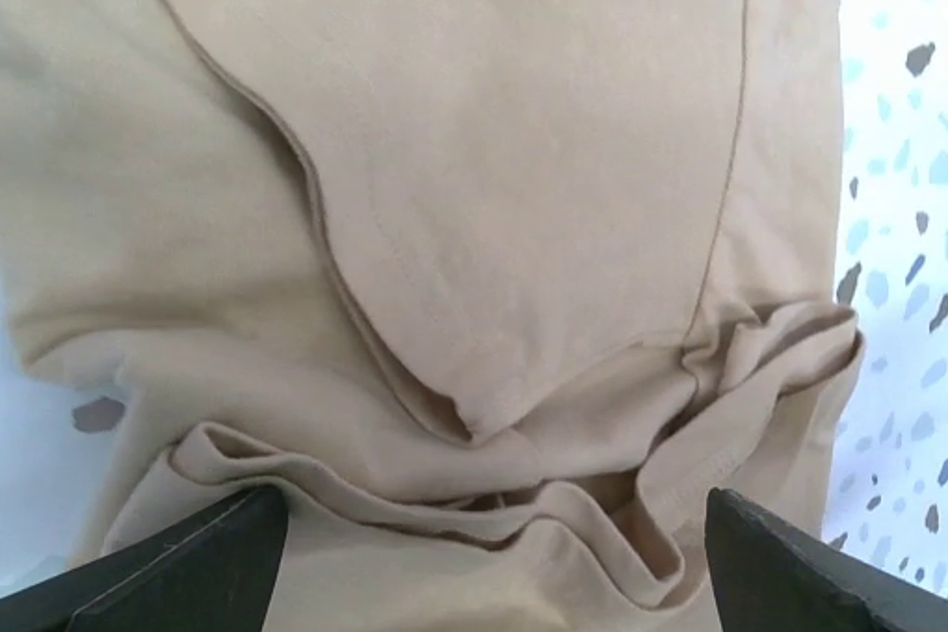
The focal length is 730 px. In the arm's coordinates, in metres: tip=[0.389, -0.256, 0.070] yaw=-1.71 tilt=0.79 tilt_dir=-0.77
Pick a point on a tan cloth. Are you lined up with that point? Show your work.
Tan cloth: pixel (460, 313)
Where the gripper would land if lowered vertically: (422, 454)
Error right in the image ≈ 0.017 m
Error up in the image ≈ 0.033 m
Image right, in the arm's axes = (cos(yaw), sin(yaw)) = (cos(-1.71), sin(-1.71)) = (-0.139, -0.990)
Image up, in the arm's axes = (-sin(yaw), cos(yaw)) = (0.990, -0.139)
Move = error right × image right + error up × image up = 0.017 × (-0.139, -0.990) + 0.033 × (0.990, -0.139) = (0.030, -0.021) m
Target = tip + move = (0.389, -0.256) + (0.030, -0.021) = (0.419, -0.277) m
Length of the move = √(0.030² + (-0.021)²) = 0.037 m
Lined up (within 0.02 m)? 0.037 ≥ 0.02, so no
